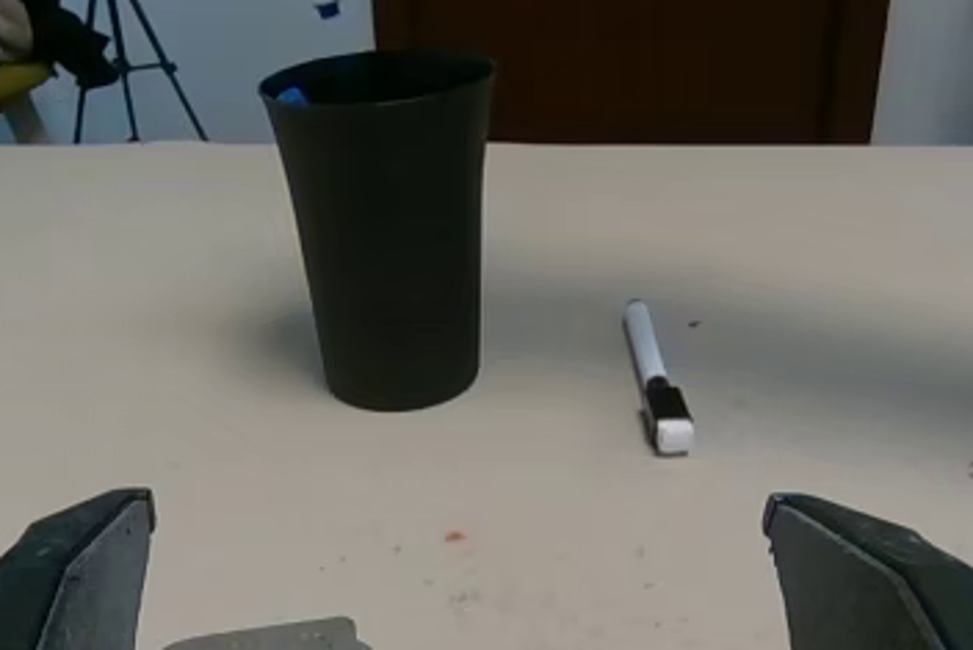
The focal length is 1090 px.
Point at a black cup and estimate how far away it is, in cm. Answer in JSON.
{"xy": [377, 128], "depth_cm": 33.5}
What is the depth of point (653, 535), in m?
0.32
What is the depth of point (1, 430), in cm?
41.5
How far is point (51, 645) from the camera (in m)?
0.09
